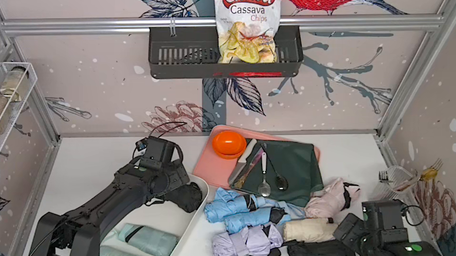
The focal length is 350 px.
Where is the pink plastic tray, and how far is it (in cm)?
(217, 129), 123.8 cm
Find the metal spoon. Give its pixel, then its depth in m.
(264, 189), 1.078 m
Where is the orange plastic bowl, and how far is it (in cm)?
(227, 145), 114.5 cm
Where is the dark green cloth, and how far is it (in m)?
(290, 171), 1.105 m
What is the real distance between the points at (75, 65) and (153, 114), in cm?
29.8
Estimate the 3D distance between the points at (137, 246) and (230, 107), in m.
0.57
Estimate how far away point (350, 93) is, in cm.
118.9
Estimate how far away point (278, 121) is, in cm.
124.4
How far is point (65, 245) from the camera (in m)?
0.54
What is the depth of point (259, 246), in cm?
89.7
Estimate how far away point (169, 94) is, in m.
1.17
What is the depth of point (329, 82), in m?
1.15
